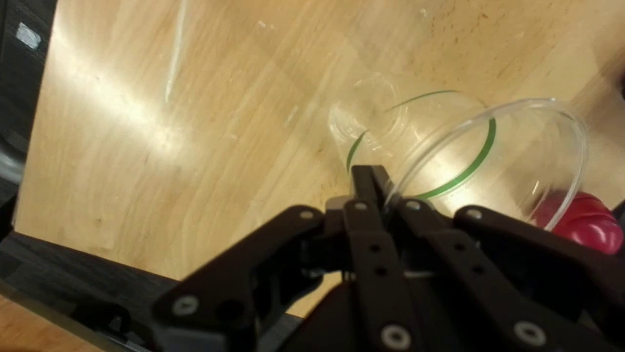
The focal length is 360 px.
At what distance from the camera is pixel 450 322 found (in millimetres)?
79

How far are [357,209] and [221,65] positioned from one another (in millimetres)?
162

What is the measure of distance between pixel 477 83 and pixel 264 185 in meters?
0.17

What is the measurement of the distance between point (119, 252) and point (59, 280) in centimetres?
165.0

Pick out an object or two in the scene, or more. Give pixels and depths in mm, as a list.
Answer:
- red toy radish [588, 225]: 268 mm

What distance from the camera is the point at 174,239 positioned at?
30.7 centimetres

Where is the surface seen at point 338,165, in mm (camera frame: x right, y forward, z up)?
(19, 277, 10)

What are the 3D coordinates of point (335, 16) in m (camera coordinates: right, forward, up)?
(0.014, 0.226, 0.101)

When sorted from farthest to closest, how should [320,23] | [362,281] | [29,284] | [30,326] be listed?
[29,284] > [30,326] > [320,23] > [362,281]

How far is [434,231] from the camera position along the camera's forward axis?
0.11 metres

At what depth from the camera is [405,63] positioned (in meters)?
0.24

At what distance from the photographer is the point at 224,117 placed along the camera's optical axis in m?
0.26

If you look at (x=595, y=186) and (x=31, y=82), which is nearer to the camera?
(x=595, y=186)

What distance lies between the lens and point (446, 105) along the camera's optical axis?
10.02 inches

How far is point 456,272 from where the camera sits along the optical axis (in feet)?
0.28

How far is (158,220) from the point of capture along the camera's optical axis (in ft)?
0.97

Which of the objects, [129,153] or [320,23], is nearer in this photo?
[320,23]

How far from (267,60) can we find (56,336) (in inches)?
26.37
